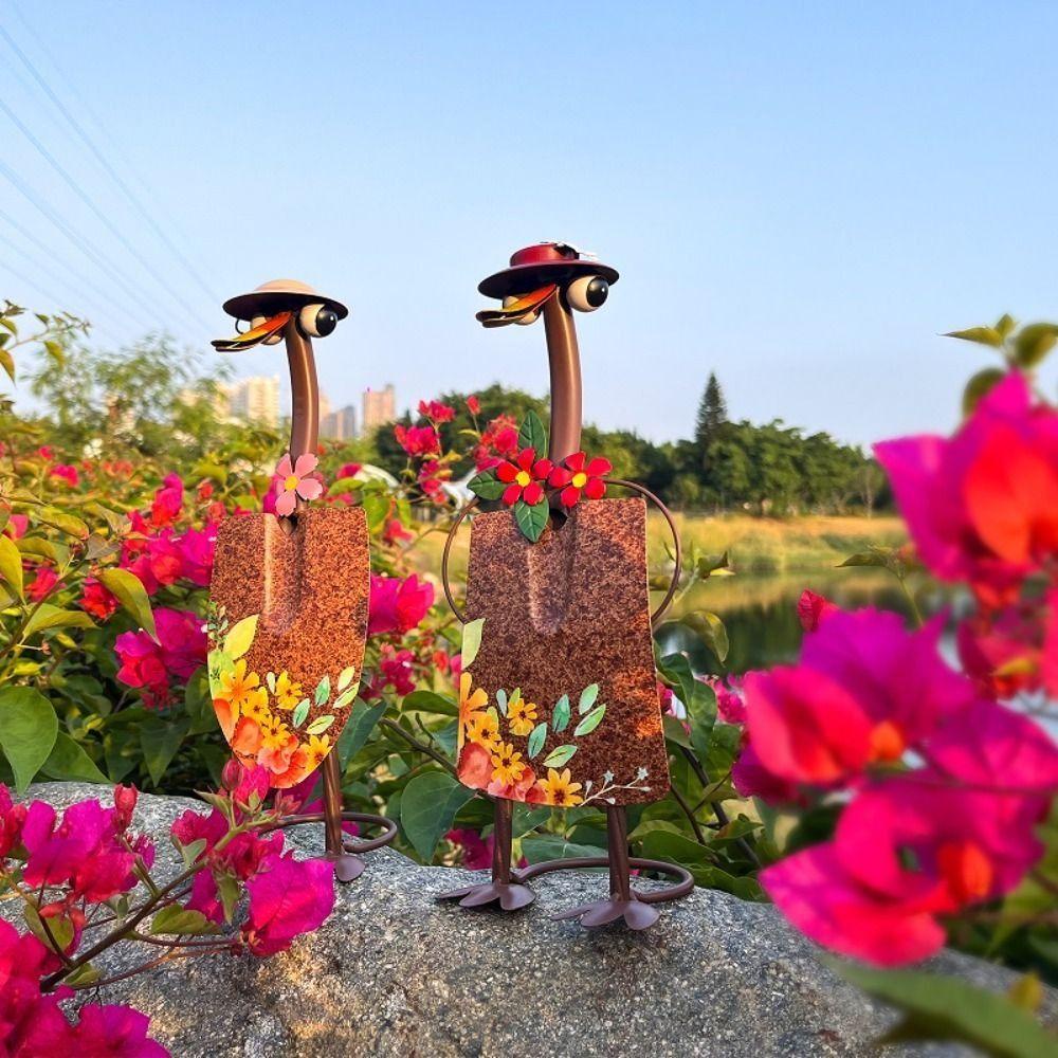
Question: How wide should I open the fingers to get around the pink flower at (287,901)? In inches, please.
Answer: Probably around 1.4 inches.

Question: width of the curved metal neck at (563,379)? In inches, please.
Answer: Somewhere near 0.6 inches.

Question: In the real world, how wide is the green leaf at (431,809)? In inches, please.
Answer: About 1.3 inches, judging by the image.

Question: Give me the width of the taller metal bird figurine at (558,618), please. In inches, please.
Answer: Something like 3.9 inches.

Question: Camera-to-pink flower at (287,901) range? In inches, please.
Answer: 27.5 inches or so.

Question: Estimate the physical length of the taller metal bird figurine at (558,618) from the picture. In inches, please.
Answer: Around 13.4 inches long.

